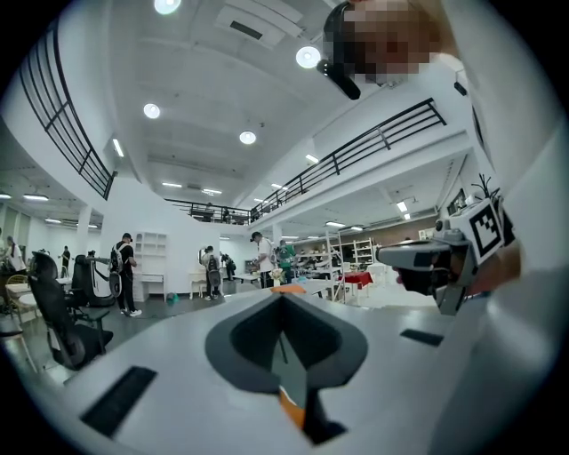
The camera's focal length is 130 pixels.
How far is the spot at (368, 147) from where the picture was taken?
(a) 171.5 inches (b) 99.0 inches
b
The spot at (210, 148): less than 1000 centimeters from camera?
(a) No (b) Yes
b
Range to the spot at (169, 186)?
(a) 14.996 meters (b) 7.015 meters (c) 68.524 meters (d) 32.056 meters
b
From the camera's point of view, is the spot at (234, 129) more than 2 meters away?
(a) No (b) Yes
b
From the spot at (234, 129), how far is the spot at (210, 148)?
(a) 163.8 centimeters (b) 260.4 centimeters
a
